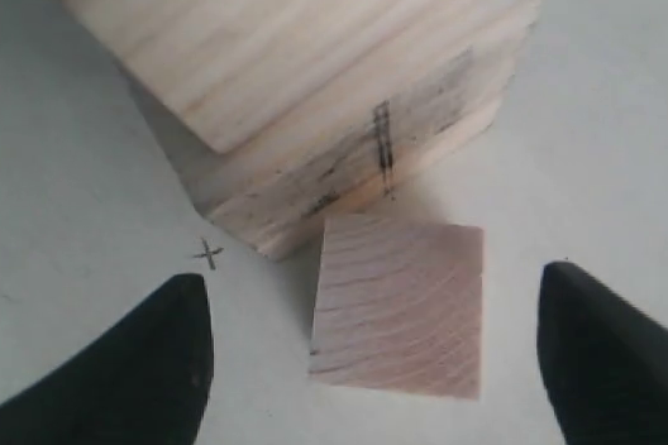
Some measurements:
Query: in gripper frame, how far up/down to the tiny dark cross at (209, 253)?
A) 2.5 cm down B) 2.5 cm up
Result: A
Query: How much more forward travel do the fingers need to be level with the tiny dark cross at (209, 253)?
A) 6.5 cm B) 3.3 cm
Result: A
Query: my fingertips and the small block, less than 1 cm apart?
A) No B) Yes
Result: A
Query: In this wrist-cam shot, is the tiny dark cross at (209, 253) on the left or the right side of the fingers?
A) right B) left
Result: B
